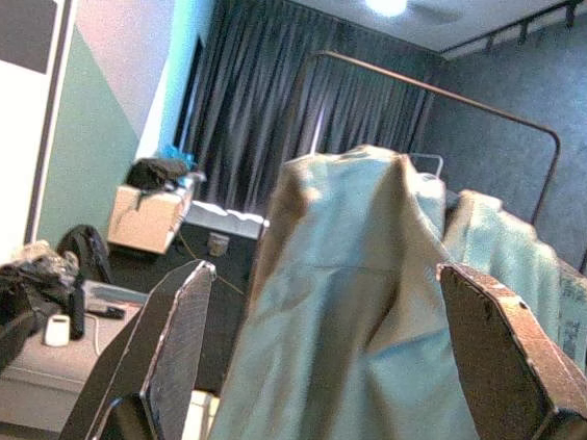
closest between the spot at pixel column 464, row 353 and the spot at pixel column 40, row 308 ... The spot at pixel column 464, row 353.
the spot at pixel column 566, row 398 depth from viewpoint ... 0.07 m.
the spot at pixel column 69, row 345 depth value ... 0.95 m.
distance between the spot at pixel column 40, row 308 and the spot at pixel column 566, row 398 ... 1.11 m.
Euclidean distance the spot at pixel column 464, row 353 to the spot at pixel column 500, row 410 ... 0.02 m.
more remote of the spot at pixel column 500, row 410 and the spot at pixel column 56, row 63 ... The spot at pixel column 56, row 63.
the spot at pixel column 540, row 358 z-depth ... 0.07 m.
